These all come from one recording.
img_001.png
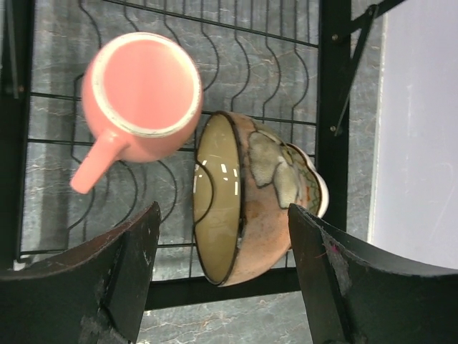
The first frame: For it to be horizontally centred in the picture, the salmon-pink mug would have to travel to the right.
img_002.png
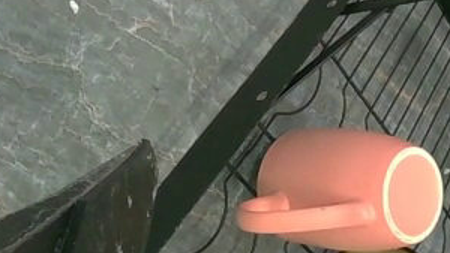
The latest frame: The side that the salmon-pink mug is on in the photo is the right.
